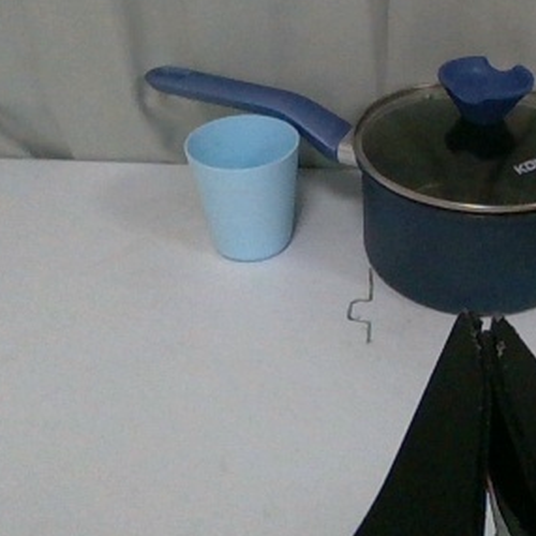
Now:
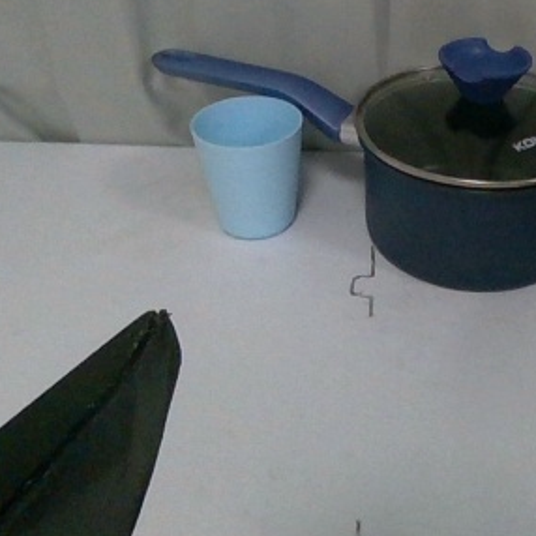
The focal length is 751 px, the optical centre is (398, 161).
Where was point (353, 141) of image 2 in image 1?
[350, 161]
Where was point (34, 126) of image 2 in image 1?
[27, 143]
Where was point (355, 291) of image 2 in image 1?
[352, 316]
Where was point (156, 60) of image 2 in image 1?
[150, 78]
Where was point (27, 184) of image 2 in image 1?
[18, 203]
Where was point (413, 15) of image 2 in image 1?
[412, 33]
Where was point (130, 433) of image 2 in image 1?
on the gripper
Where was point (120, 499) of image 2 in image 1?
on the gripper
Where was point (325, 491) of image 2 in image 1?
[321, 530]
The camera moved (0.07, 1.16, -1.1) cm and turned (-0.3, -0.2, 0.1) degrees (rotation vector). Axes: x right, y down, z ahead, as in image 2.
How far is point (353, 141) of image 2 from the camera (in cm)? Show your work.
In image 1: (350, 161)
Lens distortion: small
Corrected for the turn = (350, 161) rotated by (0.3, 0.2, -0.1) degrees = (353, 157)
Disparity in y = 157 - 141 = 16 px
Pixels from centre = 157 - 161 = -4 px
Depth = (focal length * move down - pixels from centre * move ahead) / disparity = (751 * 1.16 - (-4) * (-1.1)) / 16 = (871.16 - 4.4) / 16 = 866.76 / 16 = 54.2 cm
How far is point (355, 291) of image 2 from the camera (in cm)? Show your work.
In image 1: (352, 316)
Lens distortion: small
Corrected for the turn = (352, 316) rotated by (0.3, 0.2, -0.1) degrees = (355, 312)
Disparity in y = 312 - 291 = 21 px
Pixels from centre = 312 - 161 = 151 px
Depth = (focal length * move down - pixels from centre * move ahead) / disparity = (751 * 1.16 - 151 * (-1.1)) / 21 = (871.16 - (-166.1)) / 21 = 1037.26 / 21 = 49.4 cm
